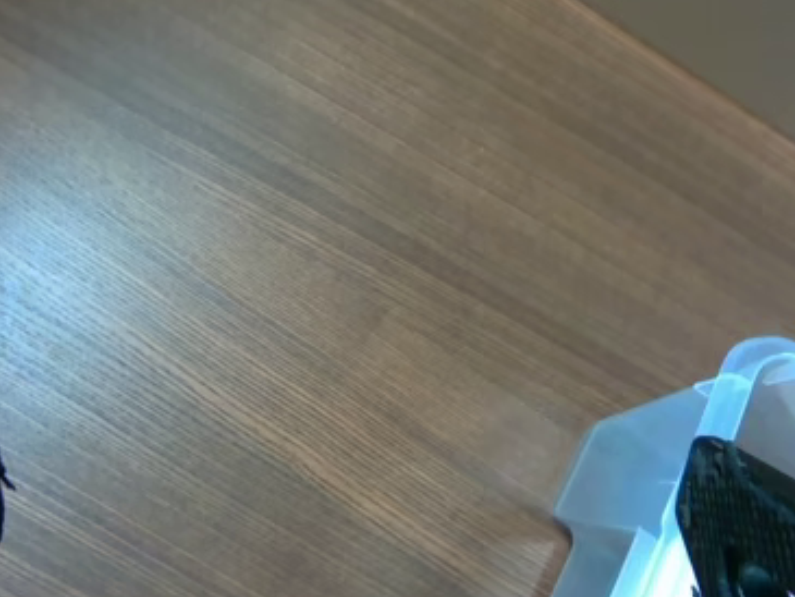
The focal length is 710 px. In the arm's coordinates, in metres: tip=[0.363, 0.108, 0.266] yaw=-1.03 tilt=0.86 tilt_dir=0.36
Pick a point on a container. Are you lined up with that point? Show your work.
Container: pixel (776, 404)
Going straight down, the gripper lands at: (229, 495)
Gap right in the picture ≈ 0.229 m
Gap up in the picture ≈ 0.037 m
Picture right, in the arm's axes = (cos(yaw), sin(yaw)) = (cos(-1.03), sin(-1.03)) = (0.515, -0.857)
Picture up, in the arm's axes = (-sin(yaw), cos(yaw)) = (0.857, 0.515)
Move = gap right · picture right + gap up · picture up = 0.229 · (0.515, -0.857) + 0.037 · (0.857, 0.515) = (0.150, -0.177) m
Goal = tip + move = (0.363, 0.108) + (0.150, -0.177) = (0.513, -0.069) m
Distance to move = √(0.150² + (-0.177)²) = 0.232 m
Lined up (within 0.02 m)? 0.232 ≥ 0.02, so no
